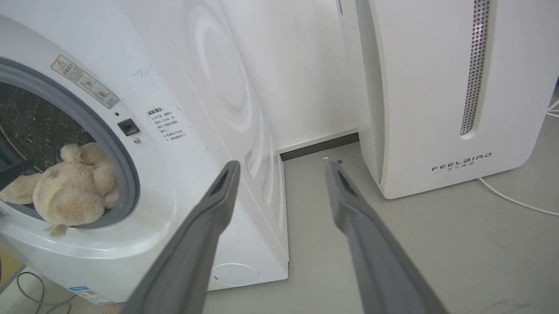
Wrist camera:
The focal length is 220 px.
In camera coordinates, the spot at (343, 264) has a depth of 52.1 cm.
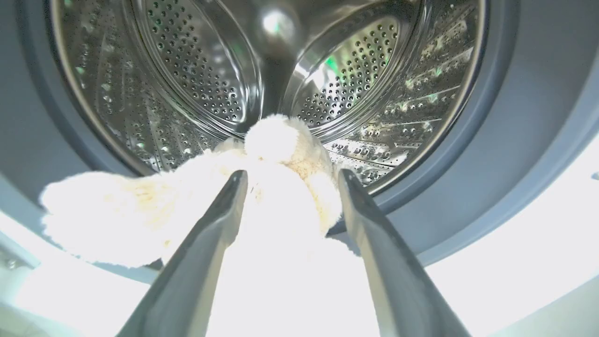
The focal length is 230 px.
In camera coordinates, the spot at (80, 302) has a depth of 20.3 cm.
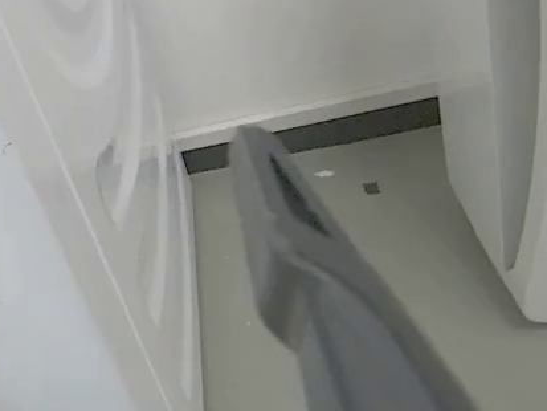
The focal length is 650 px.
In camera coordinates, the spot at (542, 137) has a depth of 53.4 cm.
